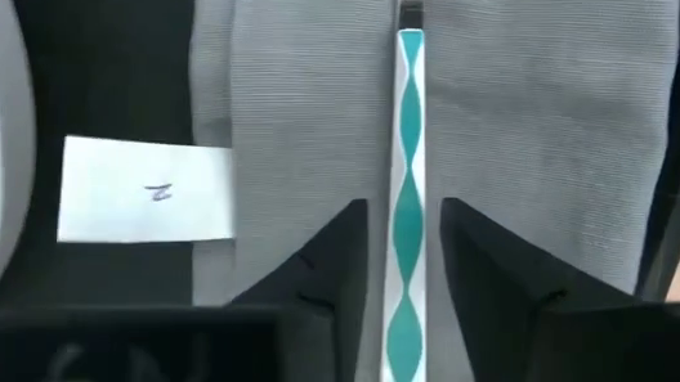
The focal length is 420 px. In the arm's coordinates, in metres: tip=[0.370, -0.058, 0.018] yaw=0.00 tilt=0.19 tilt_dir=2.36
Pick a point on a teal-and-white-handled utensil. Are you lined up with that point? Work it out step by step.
Teal-and-white-handled utensil: at (406, 241)
Going straight down, the gripper lands at: (415, 209)
Gap right in the picture ≈ -0.003 m
Gap up in the picture ≈ -0.009 m
Picture right, in the arm's axes = (cos(yaw), sin(yaw)) = (cos(0.00), sin(0.00)) = (1.000, 0.000)
Picture up, in the arm's axes = (-sin(yaw), cos(yaw)) = (0.000, 1.000)
Move = gap right · picture right + gap up · picture up = -0.003 · (1.000, 0.000) + (-0.009) · (0.000, 1.000) = (-0.003, -0.009) m
Goal = tip + move = (0.370, -0.058) + (-0.003, -0.009) = (0.367, -0.067) m
Length of the move = √((-0.003)² + (-0.009)²) = 0.009 m
Lined up (within 0.02 m)? 0.009 < 0.02, so yes
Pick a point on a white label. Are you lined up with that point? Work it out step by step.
White label: at (144, 189)
Going straight down, the gripper lands at: (415, 209)
Gap right in the picture ≈ -0.072 m
Gap up in the picture ≈ 0.007 m
Picture right, in the arm's axes = (cos(yaw), sin(yaw)) = (cos(0.00), sin(0.00)) = (1.000, 0.000)
Picture up, in the arm's axes = (-sin(yaw), cos(yaw)) = (0.000, 1.000)
Move = gap right · picture right + gap up · picture up = -0.072 · (1.000, 0.000) + 0.007 · (0.000, 1.000) = (-0.072, 0.007) m
Goal = tip + move = (0.370, -0.058) + (-0.072, 0.007) = (0.298, -0.051) m
Length of the move = √((-0.072)² + 0.007²) = 0.072 m
Lined up (within 0.02 m)? 0.072 ≥ 0.02, so no
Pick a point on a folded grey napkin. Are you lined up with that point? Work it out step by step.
Folded grey napkin: at (545, 113)
Going straight down, the gripper lands at: (415, 209)
Gap right in the picture ≈ 0.034 m
Gap up in the picture ≈ 0.027 m
Picture right, in the arm's axes = (cos(yaw), sin(yaw)) = (cos(0.00), sin(0.00)) = (1.000, 0.000)
Picture up, in the arm's axes = (-sin(yaw), cos(yaw)) = (0.000, 1.000)
Move = gap right · picture right + gap up · picture up = 0.034 · (1.000, 0.000) + 0.027 · (0.000, 1.000) = (0.034, 0.027) m
Goal = tip + move = (0.370, -0.058) + (0.034, 0.027) = (0.404, -0.031) m
Length of the move = √(0.034² + 0.027²) = 0.043 m
Lined up (within 0.02 m)? 0.043 ≥ 0.02, so no
